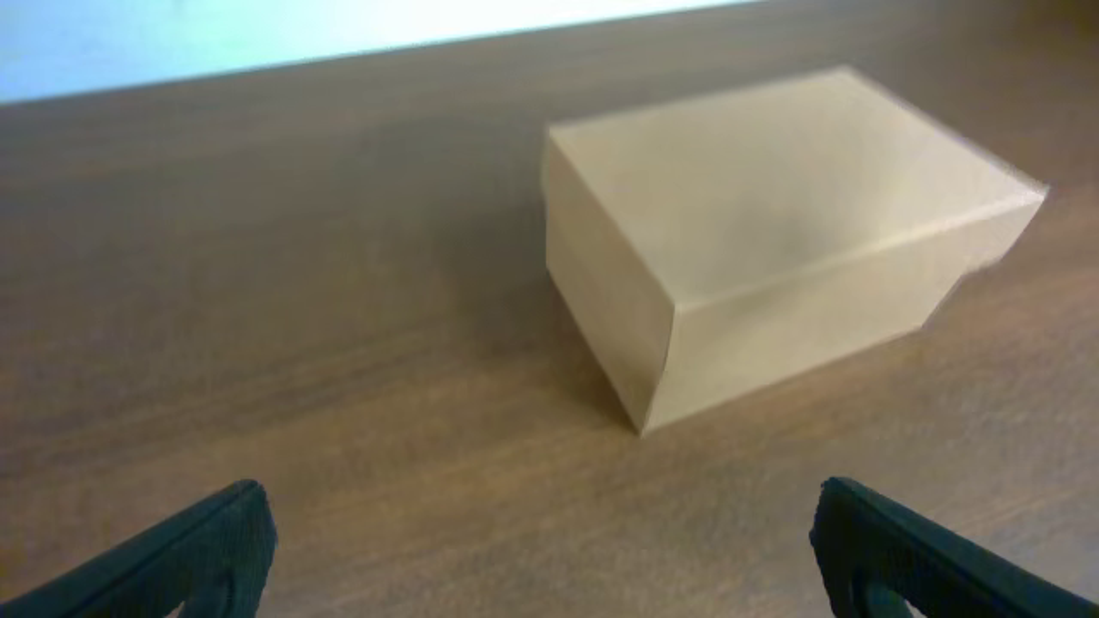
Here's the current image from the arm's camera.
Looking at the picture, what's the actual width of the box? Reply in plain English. I'd estimate 15.6 cm.
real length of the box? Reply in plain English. I make the box about 22.3 cm.
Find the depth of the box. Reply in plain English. Roughly 24.1 cm.
